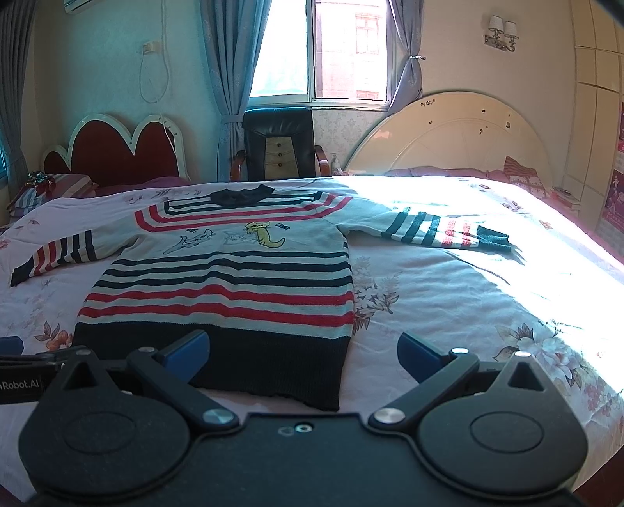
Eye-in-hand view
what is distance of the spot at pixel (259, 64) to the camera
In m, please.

1.57 m

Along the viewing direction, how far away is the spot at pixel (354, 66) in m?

1.59 m

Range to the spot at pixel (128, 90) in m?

1.50 m

